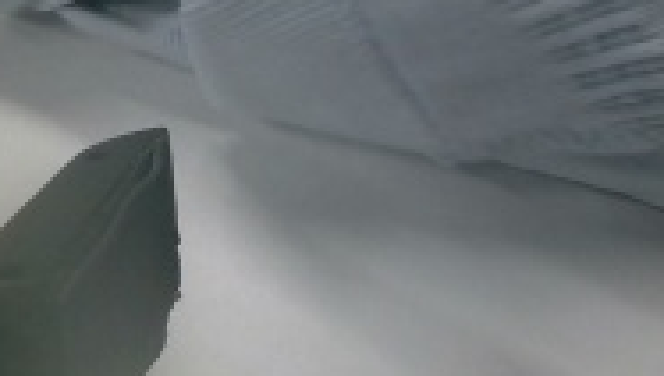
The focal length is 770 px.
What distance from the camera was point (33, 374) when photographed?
0.231 feet

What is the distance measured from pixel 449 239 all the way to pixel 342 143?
0.113ft

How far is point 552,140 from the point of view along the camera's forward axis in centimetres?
14.6

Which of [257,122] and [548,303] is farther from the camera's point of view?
[257,122]

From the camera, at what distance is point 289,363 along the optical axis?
0.487 ft

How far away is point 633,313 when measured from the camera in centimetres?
14.7

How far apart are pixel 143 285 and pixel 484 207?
9.4 centimetres

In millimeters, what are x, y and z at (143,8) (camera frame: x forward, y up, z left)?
(183, 43, 45)

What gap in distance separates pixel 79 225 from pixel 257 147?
102 mm

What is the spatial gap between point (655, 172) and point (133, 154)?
10.4cm

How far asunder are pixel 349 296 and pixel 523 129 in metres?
0.05

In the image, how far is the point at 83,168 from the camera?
8.9 centimetres

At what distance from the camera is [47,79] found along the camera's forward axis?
0.649 feet

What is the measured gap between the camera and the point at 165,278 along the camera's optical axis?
93 millimetres

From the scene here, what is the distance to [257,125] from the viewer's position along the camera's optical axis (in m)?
0.18

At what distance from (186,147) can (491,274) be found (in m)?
0.08

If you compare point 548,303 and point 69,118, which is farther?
point 69,118

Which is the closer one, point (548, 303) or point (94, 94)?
point (548, 303)

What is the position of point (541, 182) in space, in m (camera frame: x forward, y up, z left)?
(0.167, 0.001, -0.046)

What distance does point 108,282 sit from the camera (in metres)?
0.08

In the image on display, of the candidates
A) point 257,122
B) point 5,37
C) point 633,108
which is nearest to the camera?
point 633,108

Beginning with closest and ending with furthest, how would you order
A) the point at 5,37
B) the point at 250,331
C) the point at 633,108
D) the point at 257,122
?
the point at 633,108, the point at 250,331, the point at 257,122, the point at 5,37

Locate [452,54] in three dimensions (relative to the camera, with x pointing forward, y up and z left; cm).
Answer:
(13.6, 2.4, -2.2)
